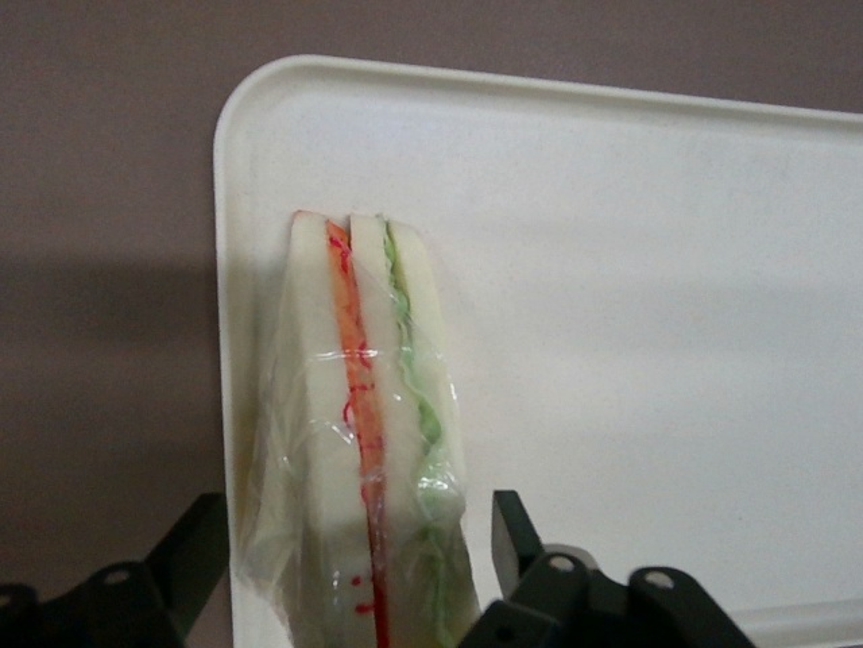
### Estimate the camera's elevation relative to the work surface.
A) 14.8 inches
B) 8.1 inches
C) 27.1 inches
B

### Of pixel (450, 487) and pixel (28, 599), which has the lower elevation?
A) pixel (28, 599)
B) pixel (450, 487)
B

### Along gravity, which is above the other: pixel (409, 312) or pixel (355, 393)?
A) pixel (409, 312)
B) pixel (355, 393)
B

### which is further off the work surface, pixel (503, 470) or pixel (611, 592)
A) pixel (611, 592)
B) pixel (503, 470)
A

